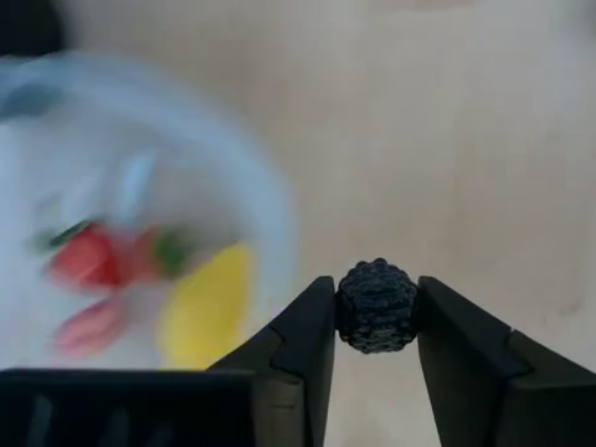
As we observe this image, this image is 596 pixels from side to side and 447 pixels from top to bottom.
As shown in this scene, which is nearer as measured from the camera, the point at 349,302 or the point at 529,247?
the point at 349,302

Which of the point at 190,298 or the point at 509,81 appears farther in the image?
the point at 190,298

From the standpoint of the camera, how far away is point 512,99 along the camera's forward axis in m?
0.15

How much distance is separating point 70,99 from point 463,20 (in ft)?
0.66

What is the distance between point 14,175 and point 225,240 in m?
0.14

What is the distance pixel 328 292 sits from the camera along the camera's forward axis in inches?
3.69

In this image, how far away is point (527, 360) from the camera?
60 mm

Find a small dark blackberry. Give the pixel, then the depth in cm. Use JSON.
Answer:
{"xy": [378, 298], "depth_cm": 9.3}

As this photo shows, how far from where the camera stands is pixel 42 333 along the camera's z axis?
0.26 metres

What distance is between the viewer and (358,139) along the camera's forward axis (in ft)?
0.56

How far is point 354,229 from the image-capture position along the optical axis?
17.7cm

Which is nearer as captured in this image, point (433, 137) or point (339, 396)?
point (433, 137)

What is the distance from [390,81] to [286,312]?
0.393ft

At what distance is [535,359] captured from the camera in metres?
0.06

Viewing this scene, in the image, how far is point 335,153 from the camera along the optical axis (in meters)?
0.18

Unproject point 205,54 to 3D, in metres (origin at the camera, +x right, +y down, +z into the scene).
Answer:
(-0.043, -0.080, 0.193)

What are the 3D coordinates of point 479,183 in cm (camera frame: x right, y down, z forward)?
(7.3, -1.6, 15.6)

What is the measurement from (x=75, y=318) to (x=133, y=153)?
106 millimetres
